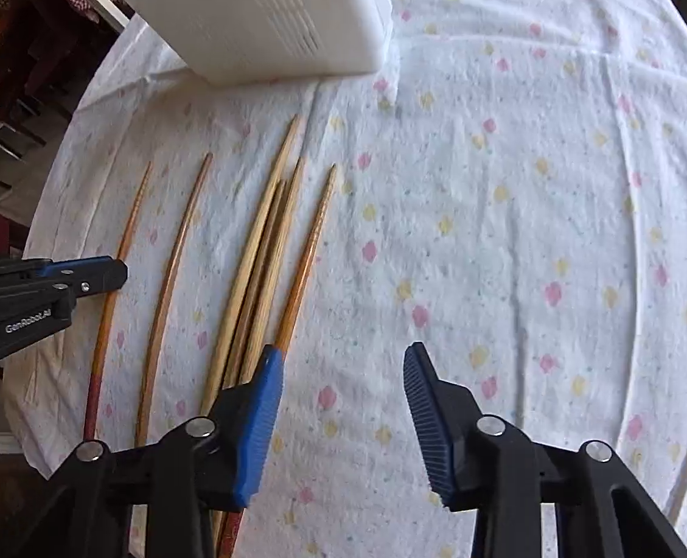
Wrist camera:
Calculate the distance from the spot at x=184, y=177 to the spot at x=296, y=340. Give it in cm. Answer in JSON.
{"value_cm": 13.6}
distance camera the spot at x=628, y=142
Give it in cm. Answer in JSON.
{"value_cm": 14.7}
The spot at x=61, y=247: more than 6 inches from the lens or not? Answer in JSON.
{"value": true}
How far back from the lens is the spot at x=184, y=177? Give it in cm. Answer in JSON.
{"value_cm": 22.7}
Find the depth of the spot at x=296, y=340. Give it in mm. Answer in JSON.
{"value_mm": 177}
